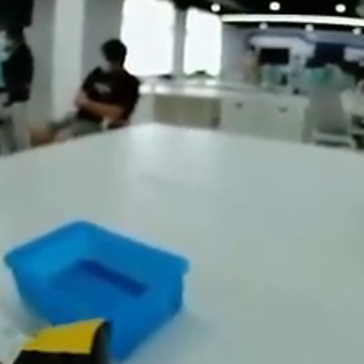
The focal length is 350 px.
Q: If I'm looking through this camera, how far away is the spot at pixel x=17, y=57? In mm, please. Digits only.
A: 2043
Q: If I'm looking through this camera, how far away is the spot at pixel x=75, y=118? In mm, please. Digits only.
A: 2356
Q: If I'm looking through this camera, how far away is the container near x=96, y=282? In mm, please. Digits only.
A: 384
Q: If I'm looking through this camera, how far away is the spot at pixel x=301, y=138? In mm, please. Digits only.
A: 2549
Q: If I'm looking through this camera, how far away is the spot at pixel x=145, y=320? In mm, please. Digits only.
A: 281
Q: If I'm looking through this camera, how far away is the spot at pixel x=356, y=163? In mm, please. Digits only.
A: 890
